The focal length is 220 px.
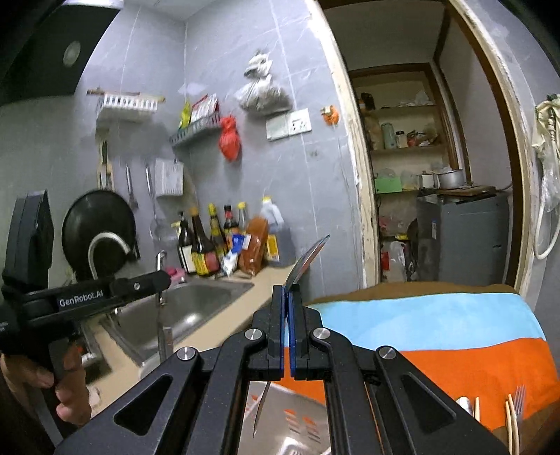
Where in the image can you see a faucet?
[91, 254]

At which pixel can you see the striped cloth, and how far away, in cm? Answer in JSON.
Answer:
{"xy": [438, 325], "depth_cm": 27.4}

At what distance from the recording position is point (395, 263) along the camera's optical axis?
1.463 meters

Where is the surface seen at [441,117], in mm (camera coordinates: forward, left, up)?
(1258, -1382, 1032)

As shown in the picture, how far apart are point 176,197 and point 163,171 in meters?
0.154

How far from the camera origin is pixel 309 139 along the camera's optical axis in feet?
2.275

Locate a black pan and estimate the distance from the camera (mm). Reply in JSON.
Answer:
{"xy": [98, 217], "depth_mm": 513}

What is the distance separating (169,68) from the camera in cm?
76.5

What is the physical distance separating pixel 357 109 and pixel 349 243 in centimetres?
48.7

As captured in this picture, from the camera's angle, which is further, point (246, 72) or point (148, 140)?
point (148, 140)

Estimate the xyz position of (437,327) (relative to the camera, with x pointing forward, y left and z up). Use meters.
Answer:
(0.271, -0.266, -0.156)

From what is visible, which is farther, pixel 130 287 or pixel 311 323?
pixel 130 287

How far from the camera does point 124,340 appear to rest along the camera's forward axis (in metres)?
0.373

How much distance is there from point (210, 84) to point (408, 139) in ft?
5.493

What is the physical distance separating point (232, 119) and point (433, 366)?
959 mm

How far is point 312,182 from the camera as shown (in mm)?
732

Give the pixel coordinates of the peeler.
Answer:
[162,332]

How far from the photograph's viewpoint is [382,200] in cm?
180.6

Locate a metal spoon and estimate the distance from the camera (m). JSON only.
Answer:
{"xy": [307, 259], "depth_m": 0.123}

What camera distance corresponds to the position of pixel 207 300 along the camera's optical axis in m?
0.715

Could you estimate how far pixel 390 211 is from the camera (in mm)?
1790

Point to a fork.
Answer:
(519, 397)

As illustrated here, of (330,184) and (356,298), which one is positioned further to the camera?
(330,184)
